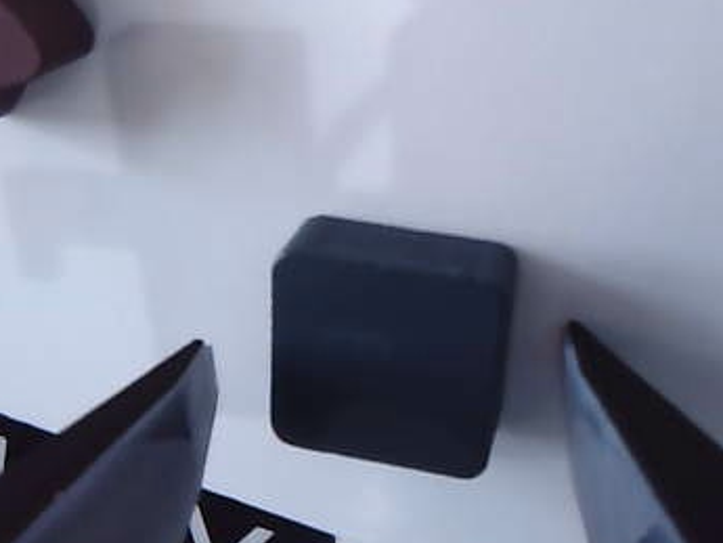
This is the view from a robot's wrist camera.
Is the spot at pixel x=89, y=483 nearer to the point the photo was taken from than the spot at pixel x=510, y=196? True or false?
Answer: True.
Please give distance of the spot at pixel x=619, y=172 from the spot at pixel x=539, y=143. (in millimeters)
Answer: Roughly 11 millimetres.
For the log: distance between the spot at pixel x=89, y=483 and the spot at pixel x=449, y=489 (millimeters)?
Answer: About 82 millimetres.
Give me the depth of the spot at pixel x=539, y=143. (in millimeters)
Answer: I'd estimate 124 millimetres.
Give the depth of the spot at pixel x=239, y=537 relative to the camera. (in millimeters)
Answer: It's about 230 millimetres away.
